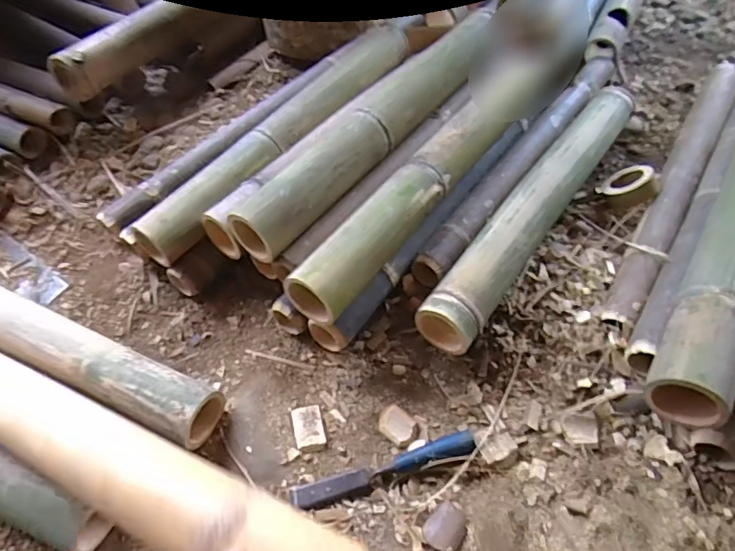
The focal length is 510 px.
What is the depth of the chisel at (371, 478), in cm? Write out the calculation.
Endpoints: (291, 503), (475, 441)
Actual size ~ 22.8 cm
Size in pixels = sqrt((475 - 291)**2 + (503 - 441)**2) = 194 px
Depth = focal length * actual size / size in pixels = 510 * 22.8 / 194 = 59.9 cm
